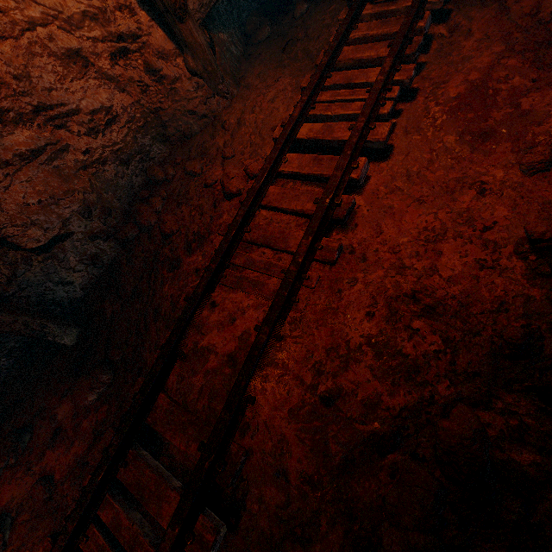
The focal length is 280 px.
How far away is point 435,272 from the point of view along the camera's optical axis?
1.92m

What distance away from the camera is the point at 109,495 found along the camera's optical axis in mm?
1945

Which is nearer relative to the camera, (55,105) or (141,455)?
(141,455)

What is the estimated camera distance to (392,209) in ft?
7.48

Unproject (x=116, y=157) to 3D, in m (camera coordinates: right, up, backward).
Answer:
(-2.06, 1.53, -3.57)

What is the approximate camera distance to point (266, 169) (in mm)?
2617

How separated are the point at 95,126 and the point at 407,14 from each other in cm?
365

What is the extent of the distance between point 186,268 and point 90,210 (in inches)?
63.5

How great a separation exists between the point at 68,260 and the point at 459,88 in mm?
4406

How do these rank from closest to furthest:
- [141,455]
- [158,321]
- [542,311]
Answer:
[542,311]
[141,455]
[158,321]

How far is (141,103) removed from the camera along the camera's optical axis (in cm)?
355

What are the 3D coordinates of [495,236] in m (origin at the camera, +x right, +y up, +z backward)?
(1.50, 0.27, -1.89)

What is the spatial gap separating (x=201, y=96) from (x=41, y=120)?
6.00ft

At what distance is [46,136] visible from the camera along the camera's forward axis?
2.93m

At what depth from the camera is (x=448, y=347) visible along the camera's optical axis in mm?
1710

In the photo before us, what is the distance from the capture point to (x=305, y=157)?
8.63 feet

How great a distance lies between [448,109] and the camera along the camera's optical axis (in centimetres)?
251

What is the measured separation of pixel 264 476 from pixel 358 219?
78.0 inches

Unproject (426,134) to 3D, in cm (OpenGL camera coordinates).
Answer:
(136, 128, -250)

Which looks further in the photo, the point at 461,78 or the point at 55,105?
the point at 55,105

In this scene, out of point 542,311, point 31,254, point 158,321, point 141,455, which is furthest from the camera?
point 31,254

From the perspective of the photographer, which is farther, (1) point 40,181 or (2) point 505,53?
(1) point 40,181

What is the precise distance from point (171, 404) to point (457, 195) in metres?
2.71
